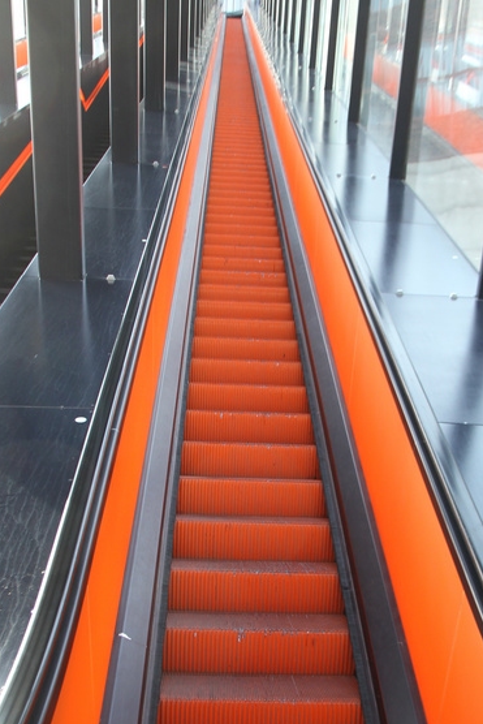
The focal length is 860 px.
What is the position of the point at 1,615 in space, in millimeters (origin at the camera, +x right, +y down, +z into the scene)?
(-739, 781, 2611)

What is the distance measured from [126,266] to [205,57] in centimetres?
1623

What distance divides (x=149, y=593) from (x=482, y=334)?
8.90 feet

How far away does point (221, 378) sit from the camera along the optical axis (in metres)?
6.02

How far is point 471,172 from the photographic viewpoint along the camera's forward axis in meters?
6.89

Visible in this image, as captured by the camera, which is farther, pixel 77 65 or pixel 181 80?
pixel 181 80

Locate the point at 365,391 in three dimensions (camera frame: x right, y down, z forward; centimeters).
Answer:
(69, 17, 483)

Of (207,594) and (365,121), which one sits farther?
(365,121)

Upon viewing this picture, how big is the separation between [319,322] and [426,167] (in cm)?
257

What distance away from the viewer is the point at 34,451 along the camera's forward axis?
3.66 m

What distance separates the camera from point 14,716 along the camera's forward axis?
6.42ft

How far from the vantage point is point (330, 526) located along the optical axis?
4596mm

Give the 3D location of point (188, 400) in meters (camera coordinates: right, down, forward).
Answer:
(-0.35, 0.26, 5.64)

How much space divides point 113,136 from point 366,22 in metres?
4.19

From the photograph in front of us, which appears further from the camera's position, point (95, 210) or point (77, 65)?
point (95, 210)

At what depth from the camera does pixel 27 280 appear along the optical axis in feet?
19.4

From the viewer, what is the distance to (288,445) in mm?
5302

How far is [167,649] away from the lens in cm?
387

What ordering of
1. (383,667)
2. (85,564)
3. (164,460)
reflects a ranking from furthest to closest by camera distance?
1. (164,460)
2. (383,667)
3. (85,564)

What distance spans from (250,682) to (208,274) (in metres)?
4.43

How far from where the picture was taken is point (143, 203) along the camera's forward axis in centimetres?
793

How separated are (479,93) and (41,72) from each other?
3.31 m

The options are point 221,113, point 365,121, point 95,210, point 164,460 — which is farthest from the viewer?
point 221,113
